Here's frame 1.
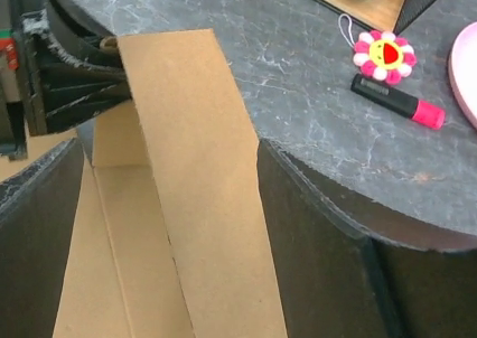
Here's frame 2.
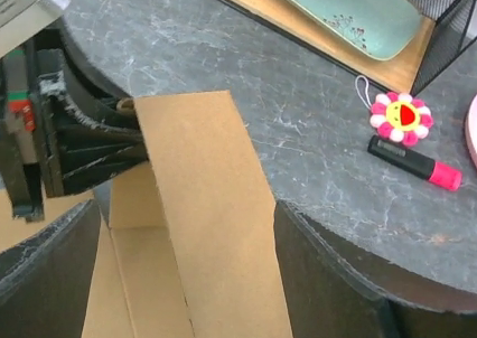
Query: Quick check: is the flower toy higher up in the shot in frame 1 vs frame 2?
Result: yes
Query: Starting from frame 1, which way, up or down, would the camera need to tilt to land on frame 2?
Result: up
